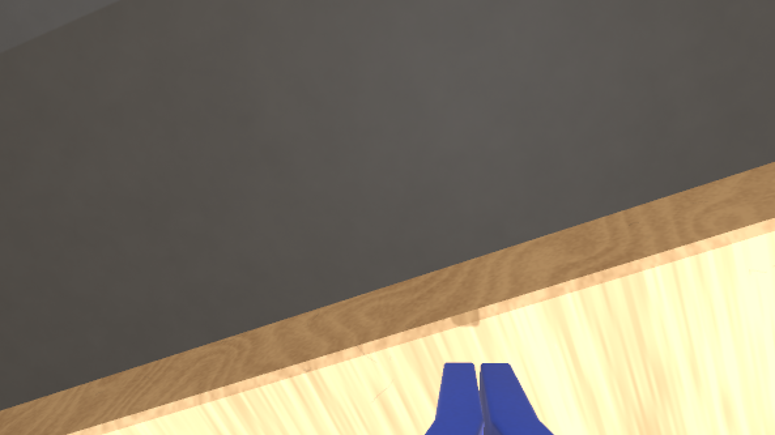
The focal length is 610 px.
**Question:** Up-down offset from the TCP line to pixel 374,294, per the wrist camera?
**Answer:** Up 0.4 centimeters

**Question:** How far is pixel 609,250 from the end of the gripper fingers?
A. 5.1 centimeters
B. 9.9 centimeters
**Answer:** A.

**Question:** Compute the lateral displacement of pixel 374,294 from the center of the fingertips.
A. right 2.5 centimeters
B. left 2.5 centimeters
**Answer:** B.

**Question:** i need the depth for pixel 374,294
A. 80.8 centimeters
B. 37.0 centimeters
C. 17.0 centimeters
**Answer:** C.

